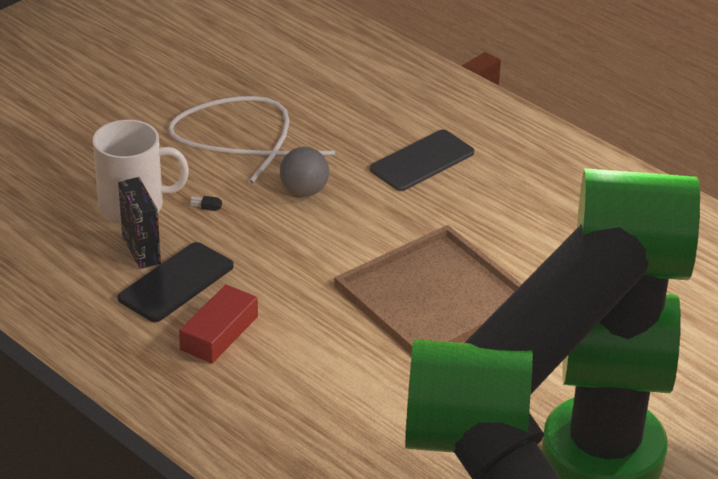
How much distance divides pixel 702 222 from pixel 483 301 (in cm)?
34.7

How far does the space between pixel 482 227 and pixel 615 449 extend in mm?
474

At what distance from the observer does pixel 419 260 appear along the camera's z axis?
230.4 centimetres

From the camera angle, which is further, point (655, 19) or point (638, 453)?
point (655, 19)

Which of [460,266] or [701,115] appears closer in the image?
[460,266]

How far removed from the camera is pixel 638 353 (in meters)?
1.88

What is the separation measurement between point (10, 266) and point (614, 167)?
831 millimetres

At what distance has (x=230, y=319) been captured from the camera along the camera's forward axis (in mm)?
2160

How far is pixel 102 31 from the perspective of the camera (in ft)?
8.93

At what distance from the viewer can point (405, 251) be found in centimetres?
230.7

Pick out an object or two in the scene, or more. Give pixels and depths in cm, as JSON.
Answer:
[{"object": "ball", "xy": [304, 171], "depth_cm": 236.4}, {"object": "box", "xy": [139, 222], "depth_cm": 223.7}]

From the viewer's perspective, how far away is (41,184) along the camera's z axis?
7.932 ft

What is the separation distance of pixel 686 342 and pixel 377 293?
1.268 feet

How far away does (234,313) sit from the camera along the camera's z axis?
2.17 meters

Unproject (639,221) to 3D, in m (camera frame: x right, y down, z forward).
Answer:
(0.281, -0.018, 1.796)

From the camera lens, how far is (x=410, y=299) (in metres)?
2.24

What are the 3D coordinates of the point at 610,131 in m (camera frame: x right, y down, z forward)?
(0.572, -0.246, 4.077)
